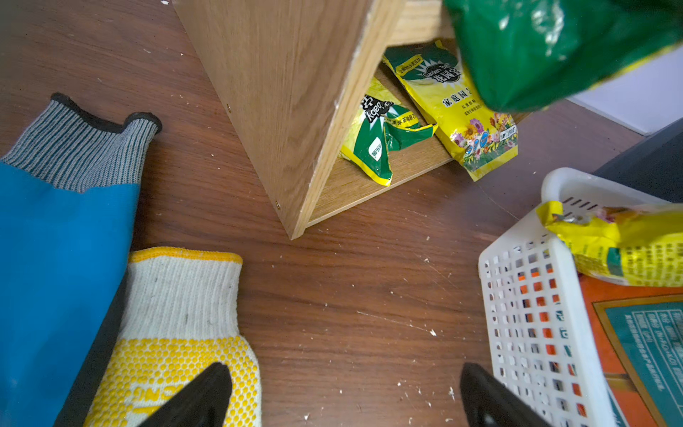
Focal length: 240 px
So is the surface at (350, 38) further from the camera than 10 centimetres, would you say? No.
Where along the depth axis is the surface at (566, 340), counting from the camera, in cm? 15.4 centimetres.
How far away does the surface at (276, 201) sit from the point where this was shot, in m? 0.201 metres.
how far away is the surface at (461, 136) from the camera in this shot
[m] 0.263 metres.
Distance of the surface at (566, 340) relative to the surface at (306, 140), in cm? 19.9 centimetres.
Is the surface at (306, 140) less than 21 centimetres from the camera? Yes.
